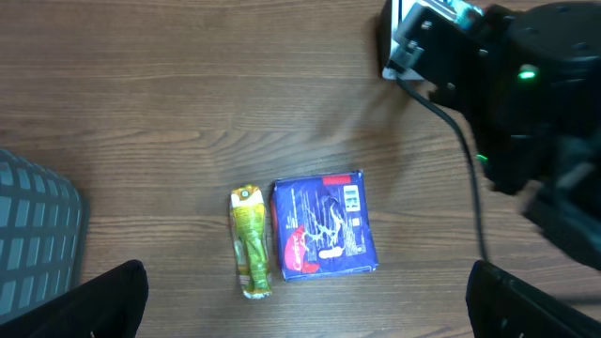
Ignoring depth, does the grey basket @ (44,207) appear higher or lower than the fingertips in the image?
higher
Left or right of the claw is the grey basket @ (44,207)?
left
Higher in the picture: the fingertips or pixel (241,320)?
the fingertips
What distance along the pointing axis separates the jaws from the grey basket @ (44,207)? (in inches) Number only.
7.5
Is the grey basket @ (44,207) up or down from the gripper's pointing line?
down
